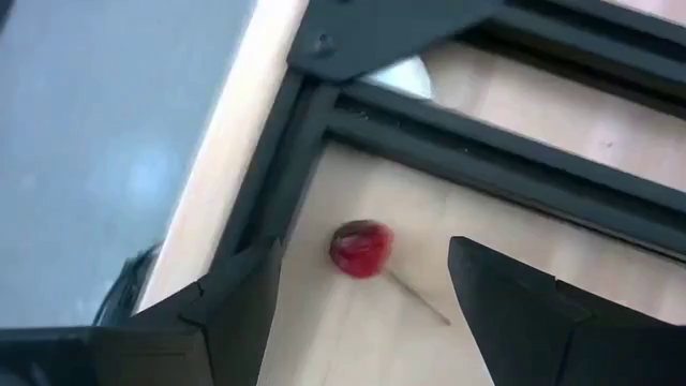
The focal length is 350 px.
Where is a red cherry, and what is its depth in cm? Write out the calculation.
Position in the image: (360, 247)
Edges: (333, 239), (389, 257)
Span in the image = √((389 − 333)² + (257 − 239)²) = 59 px
Physical span ≈ 2.1 cm
Distance = focal length × physical span / span in the image = 350 × 2.1 / 59 = 12.5 cm
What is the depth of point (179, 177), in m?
0.14
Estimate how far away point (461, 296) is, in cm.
9.9
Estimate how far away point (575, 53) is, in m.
0.12
